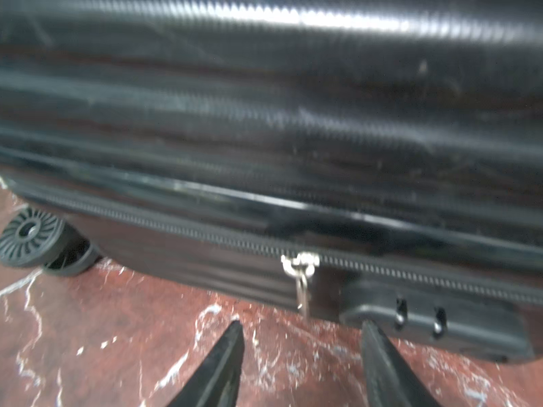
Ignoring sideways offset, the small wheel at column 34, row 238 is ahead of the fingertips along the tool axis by 7.9 cm.
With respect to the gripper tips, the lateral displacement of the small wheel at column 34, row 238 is 20.5 cm to the left.
